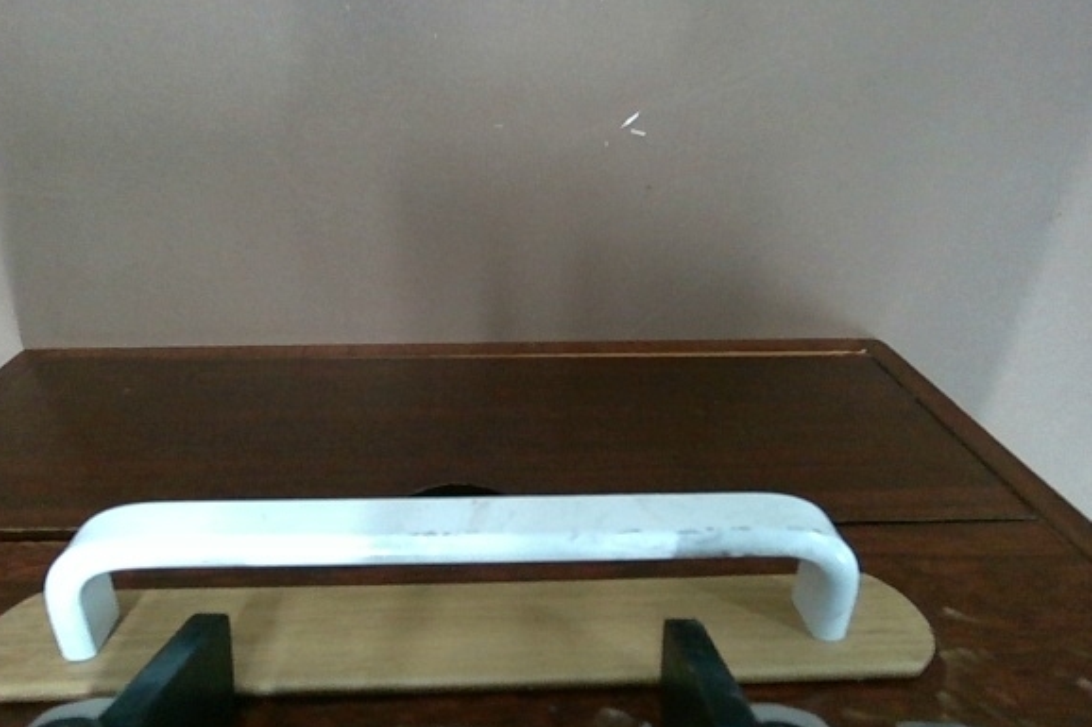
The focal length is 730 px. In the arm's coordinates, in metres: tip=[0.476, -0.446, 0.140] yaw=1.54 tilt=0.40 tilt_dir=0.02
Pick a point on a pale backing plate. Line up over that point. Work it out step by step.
Pale backing plate: pixel (452, 625)
Going straight down, the gripper lands at: (447, 658)
Gap right in the image ≈ 0.001 m
Gap up in the image ≈ 0.006 m
Image right, in the arm's axes = (cos(yaw), sin(yaw)) = (cos(1.54), sin(1.54)) = (0.031, 1.000)
Image up, in the arm's axes = (-sin(yaw), cos(yaw)) = (-1.000, 0.031)
Move = gap right × image right + gap up × image up = 0.001 × (0.031, 1.000) + 0.006 × (-1.000, 0.031) = (-0.006, 0.001) m
Goal = tip + move = (0.476, -0.446) + (-0.006, 0.001) = (0.470, -0.445) m
Distance to move = √((-0.006)² + 0.001²) = 0.006 m
Already lined up (within 0.02 m)? 0.006 < 0.02, so yes
